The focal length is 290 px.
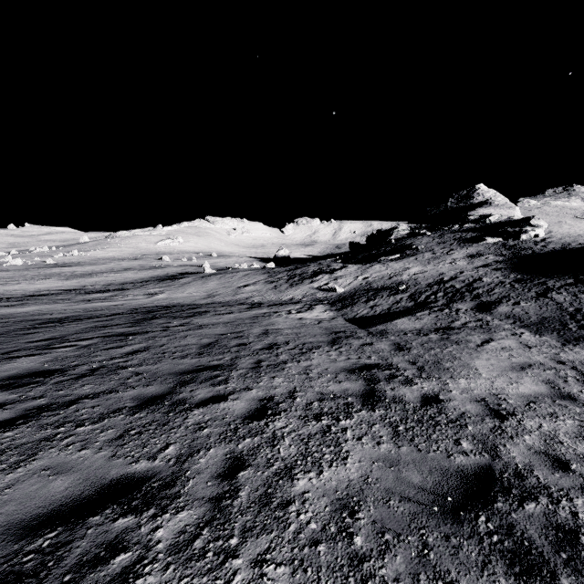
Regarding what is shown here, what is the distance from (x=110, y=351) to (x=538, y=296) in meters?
18.9

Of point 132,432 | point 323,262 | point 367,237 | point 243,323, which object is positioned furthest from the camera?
point 367,237

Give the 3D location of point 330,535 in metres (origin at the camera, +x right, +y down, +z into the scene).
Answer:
(0.36, 2.26, 2.71)

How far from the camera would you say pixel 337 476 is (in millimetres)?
3479

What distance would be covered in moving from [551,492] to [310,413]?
3.09m

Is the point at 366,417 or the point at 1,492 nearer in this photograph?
the point at 1,492

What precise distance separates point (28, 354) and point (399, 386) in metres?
10.5

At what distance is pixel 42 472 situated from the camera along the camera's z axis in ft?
11.7

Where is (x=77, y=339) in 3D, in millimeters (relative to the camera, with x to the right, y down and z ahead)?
(-7762, 1730, 10547)

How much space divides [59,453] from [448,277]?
2279cm

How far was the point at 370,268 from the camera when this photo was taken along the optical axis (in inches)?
1131

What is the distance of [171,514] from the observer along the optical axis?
293 centimetres

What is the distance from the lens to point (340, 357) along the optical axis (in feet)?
27.0

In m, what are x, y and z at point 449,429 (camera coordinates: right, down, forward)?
(2.46, 2.15, 4.57)

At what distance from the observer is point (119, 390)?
6.06 meters

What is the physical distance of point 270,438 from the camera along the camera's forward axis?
166 inches

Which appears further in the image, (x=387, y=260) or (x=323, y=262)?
(x=323, y=262)

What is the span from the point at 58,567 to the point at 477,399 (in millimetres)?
6468

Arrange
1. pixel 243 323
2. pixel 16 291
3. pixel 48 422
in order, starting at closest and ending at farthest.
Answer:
pixel 48 422, pixel 243 323, pixel 16 291

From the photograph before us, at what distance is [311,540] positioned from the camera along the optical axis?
8.71 feet

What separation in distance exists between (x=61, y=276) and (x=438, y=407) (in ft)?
170

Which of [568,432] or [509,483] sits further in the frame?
[568,432]

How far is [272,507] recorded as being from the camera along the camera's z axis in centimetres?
300
